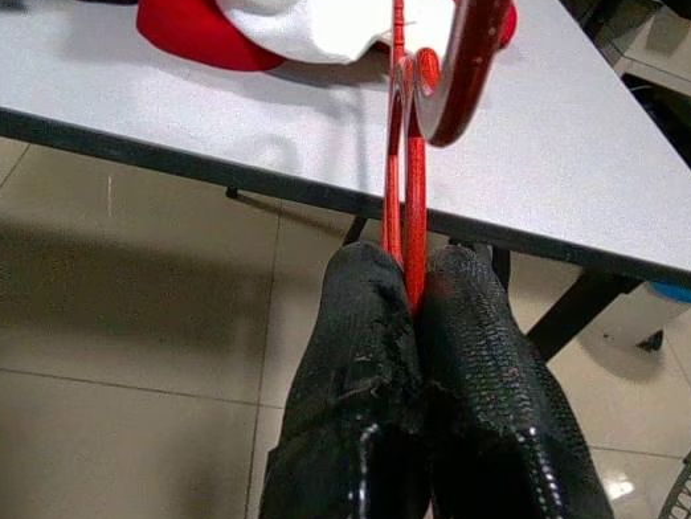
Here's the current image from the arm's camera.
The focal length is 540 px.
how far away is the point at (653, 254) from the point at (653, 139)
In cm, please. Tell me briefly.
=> The direct distance between the point at (653, 139) and the point at (653, 254) works out to 17.8cm.
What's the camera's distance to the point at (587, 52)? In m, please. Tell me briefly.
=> The camera sees the point at (587, 52) at a depth of 0.558m.
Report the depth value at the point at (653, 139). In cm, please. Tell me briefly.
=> The z-distance from the camera to the point at (653, 139) is 45.6cm.
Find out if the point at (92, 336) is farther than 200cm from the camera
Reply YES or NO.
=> NO
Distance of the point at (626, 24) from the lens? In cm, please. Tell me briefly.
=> The camera is separated from the point at (626, 24) by 95.8cm.
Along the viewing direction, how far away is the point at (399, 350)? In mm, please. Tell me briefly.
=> From the viewpoint of this photo, the point at (399, 350) is 65mm away.
